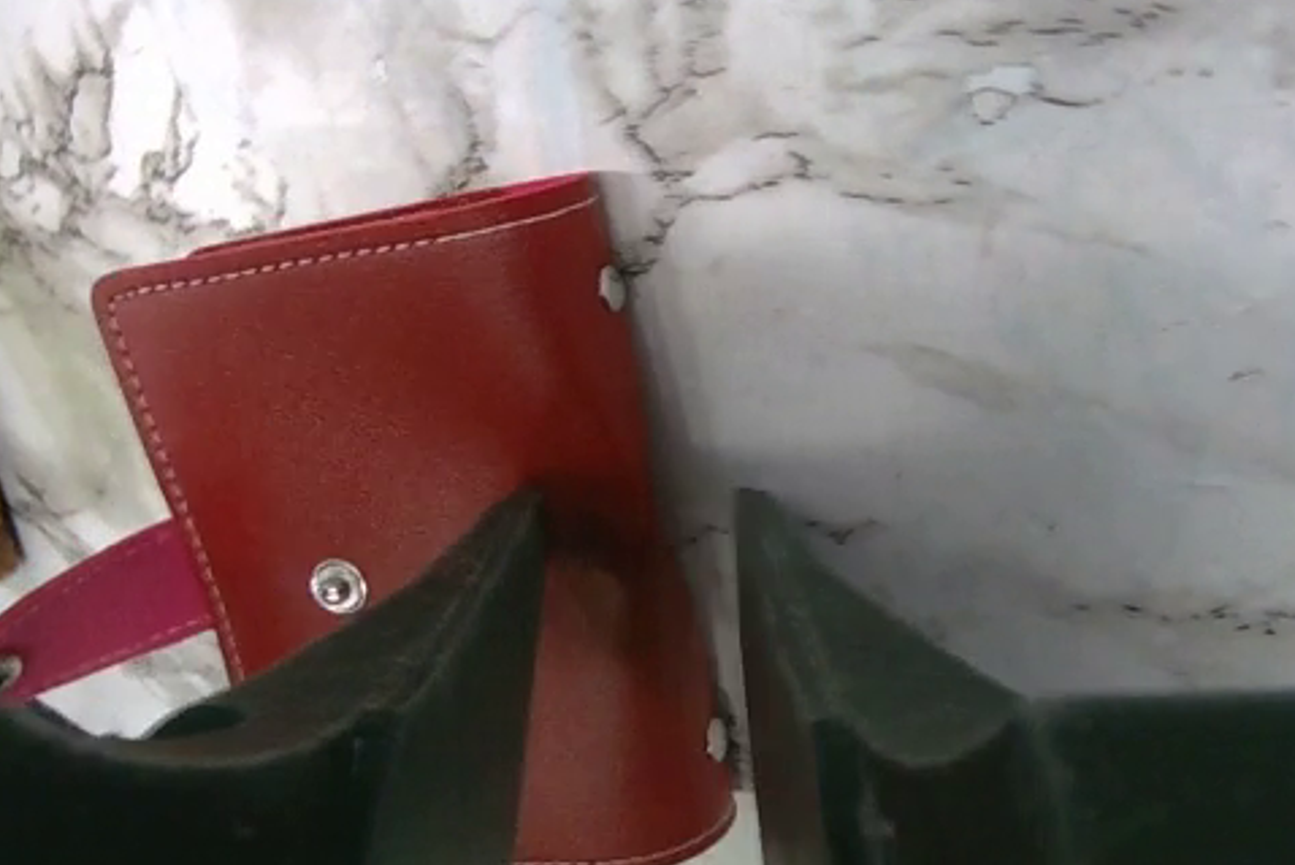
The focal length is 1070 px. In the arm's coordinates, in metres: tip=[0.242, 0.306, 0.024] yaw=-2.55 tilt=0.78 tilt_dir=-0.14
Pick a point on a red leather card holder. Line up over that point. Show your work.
Red leather card holder: pixel (353, 383)
Where the gripper would land: (660, 503)
Offset right in the picture ≈ -0.037 m
Offset up in the picture ≈ 0.017 m
Picture right, in the arm's axes = (cos(yaw), sin(yaw)) = (cos(-2.55), sin(-2.55)) = (-0.830, -0.558)
Picture up, in the arm's axes = (-sin(yaw), cos(yaw)) = (0.558, -0.830)
Move = offset right × picture right + offset up × picture up = -0.037 × (-0.830, -0.558) + 0.017 × (0.558, -0.830) = (0.040, 0.007) m
Target = tip + move = (0.242, 0.306) + (0.040, 0.007) = (0.282, 0.313) m
Length of the move = √(0.040² + 0.007²) = 0.041 m
Lined up to begin with (within 0.02 m)? 0.041 ≥ 0.02, so no
